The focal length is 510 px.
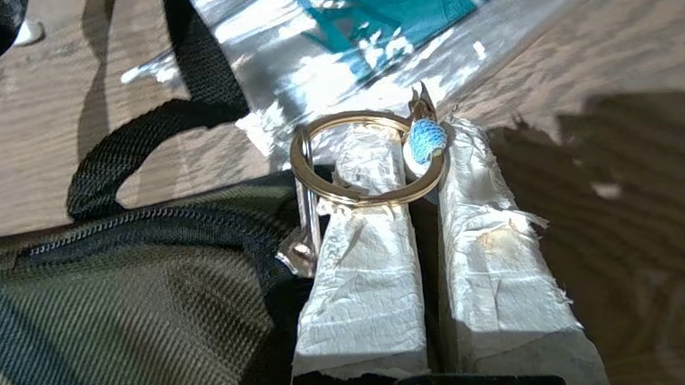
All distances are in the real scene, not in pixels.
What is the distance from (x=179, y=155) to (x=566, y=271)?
0.766 feet

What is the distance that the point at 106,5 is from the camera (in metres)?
0.336

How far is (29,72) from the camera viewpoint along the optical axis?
35.8 centimetres

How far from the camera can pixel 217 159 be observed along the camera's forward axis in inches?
12.30

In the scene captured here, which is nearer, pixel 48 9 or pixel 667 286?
pixel 667 286

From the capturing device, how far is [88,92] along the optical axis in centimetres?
34.4

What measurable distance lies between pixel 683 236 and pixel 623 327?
0.056m

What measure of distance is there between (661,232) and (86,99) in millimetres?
355

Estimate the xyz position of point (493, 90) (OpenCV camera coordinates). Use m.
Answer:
(0.083, -0.056, 0.274)

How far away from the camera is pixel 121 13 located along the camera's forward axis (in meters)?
0.333

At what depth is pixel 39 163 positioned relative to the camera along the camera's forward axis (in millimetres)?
359

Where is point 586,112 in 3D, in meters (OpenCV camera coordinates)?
(0.129, -0.042, 0.261)

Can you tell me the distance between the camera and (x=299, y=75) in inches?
11.17

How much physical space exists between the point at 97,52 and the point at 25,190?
109mm

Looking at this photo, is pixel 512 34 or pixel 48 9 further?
pixel 48 9

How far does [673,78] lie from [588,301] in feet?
0.407

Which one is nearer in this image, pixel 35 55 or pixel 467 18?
pixel 467 18

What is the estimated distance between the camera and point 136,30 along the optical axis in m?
0.331

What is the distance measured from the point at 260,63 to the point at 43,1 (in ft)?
0.596

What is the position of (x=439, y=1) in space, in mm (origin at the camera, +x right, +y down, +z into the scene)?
(51, -100, 262)

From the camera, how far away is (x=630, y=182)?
10.09 inches
